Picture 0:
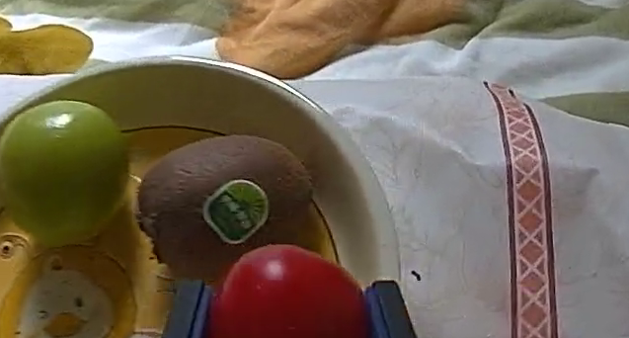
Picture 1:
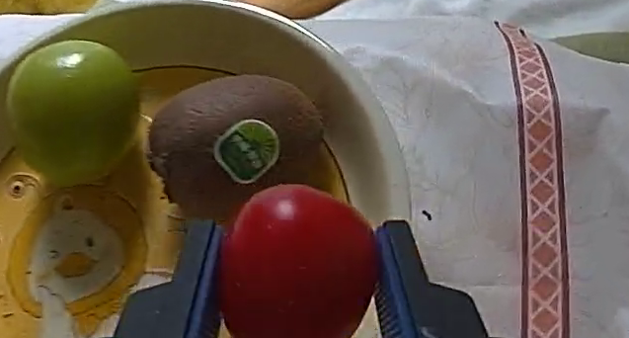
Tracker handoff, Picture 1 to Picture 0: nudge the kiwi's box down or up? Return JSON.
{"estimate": "down"}
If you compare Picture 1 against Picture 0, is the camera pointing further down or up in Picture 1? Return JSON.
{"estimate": "down"}
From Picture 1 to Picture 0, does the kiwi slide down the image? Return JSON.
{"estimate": "yes"}
